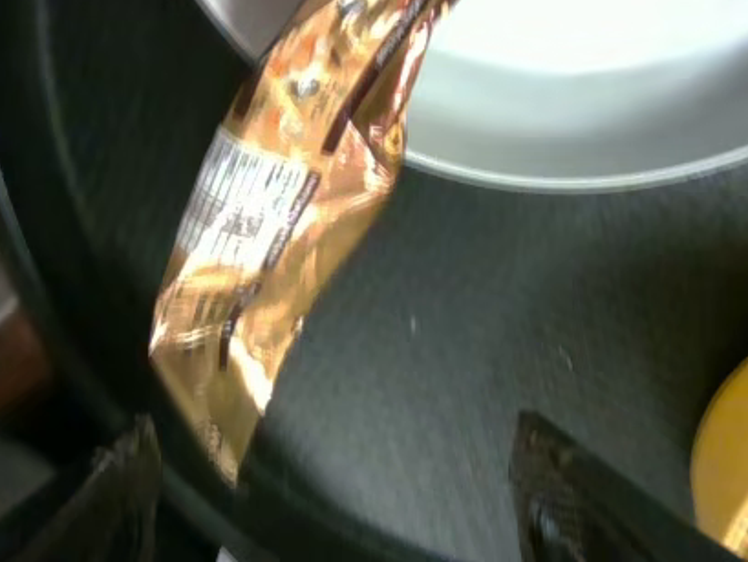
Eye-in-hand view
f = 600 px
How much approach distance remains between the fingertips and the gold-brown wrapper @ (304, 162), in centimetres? 3.9 centimetres.
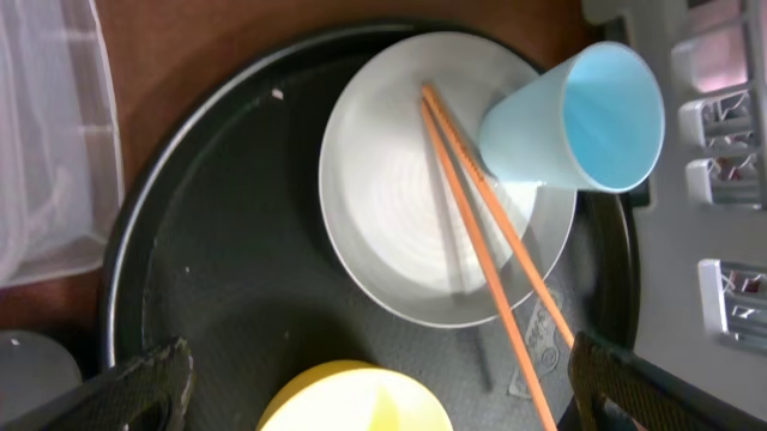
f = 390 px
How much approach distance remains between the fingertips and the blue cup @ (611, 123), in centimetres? 15.5 centimetres.
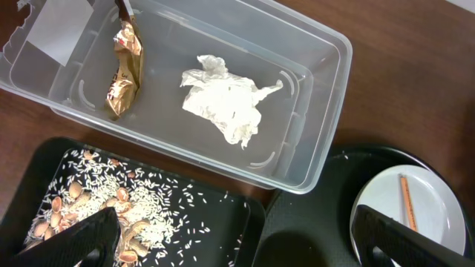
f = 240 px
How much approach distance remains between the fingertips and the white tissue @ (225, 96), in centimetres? 21.8 centimetres.
